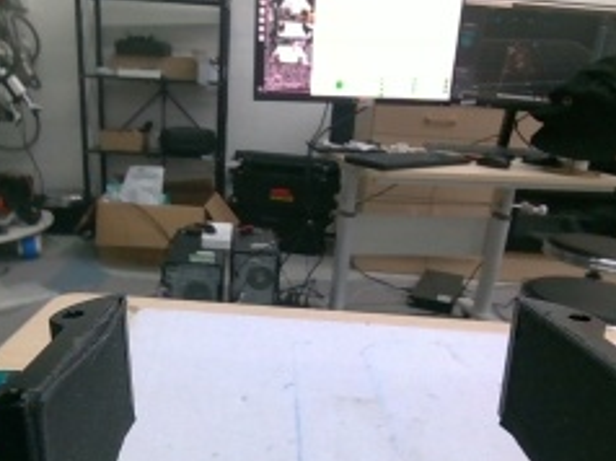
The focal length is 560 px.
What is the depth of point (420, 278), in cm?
255.4
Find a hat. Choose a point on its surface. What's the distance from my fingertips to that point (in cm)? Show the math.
Where the fingertips would meet: at (312, 342), depth ≈ 11.4 cm
Hat: at (594, 104), depth ≈ 150.7 cm
Ahead = object depth - fingertip depth = 150.7 - 11.4 = 139.3 cm
Right of the fingertips ≈ 88.0 cm
Down from the fingertips ≈ -54.9 cm
Straight-line distance = sqrt(ahead^2 + right^2 + down^2) = sqrt(139.3^2 + 88.0^2 + (-54.9)^2) = 173.7 cm
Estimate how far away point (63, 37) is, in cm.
294.2
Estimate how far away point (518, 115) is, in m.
1.91
